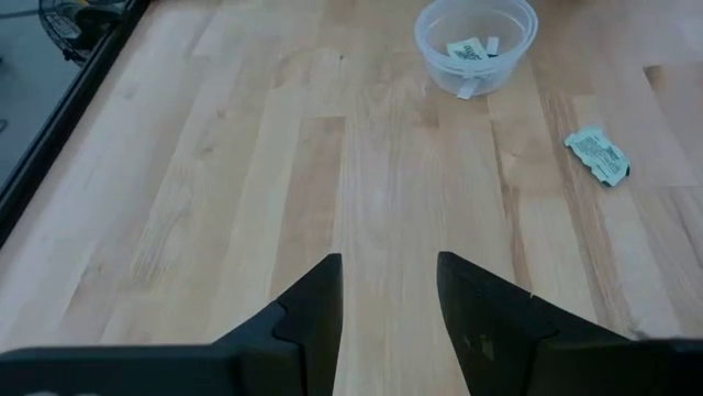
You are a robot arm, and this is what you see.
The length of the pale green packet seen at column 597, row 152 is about 2.0 inches.
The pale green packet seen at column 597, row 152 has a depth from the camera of 11.4 inches.
